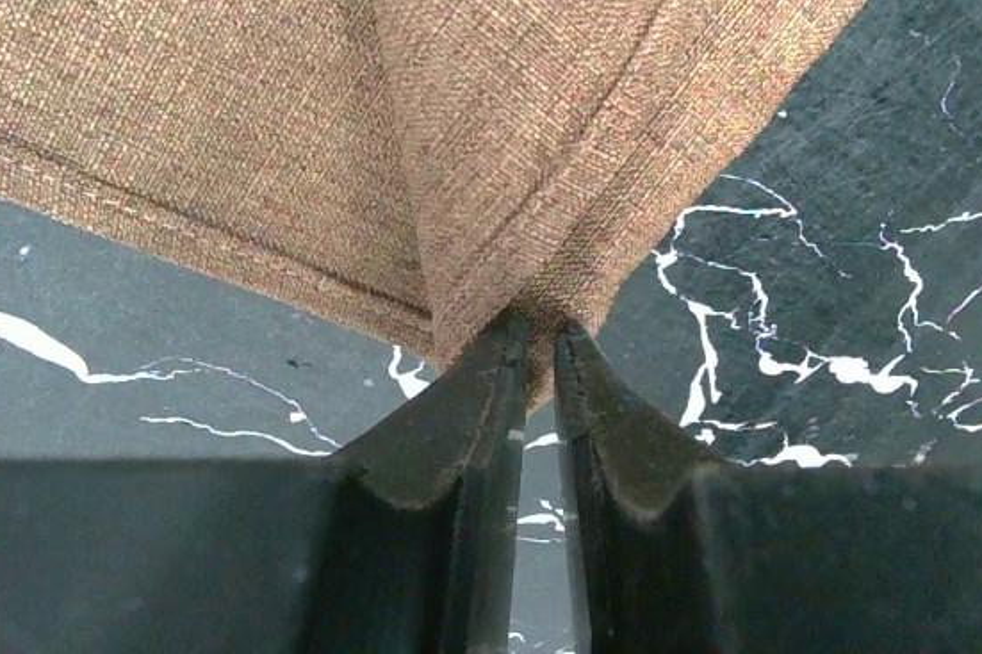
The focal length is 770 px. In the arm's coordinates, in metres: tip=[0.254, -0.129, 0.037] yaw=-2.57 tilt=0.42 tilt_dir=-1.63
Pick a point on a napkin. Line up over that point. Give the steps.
Napkin: pixel (396, 31)
Where the gripper would land: (513, 267)
Gap right in the picture: about -0.021 m
Gap up in the picture: about 0.055 m
Picture right, in the arm's axes = (cos(yaw), sin(yaw)) = (cos(-2.57), sin(-2.57)) = (-0.841, -0.541)
Picture up, in the arm's axes = (-sin(yaw), cos(yaw)) = (0.541, -0.841)
Move = gap right * picture right + gap up * picture up = -0.021 * (-0.841, -0.541) + 0.055 * (0.541, -0.841) = (0.047, -0.035) m
Goal = tip + move = (0.254, -0.129) + (0.047, -0.035) = (0.301, -0.164) m
Length of the move = sqrt(0.047^2 + (-0.035)^2) = 0.059 m
Lined up already (within 0.02 m)? 0.059 >= 0.02, so no
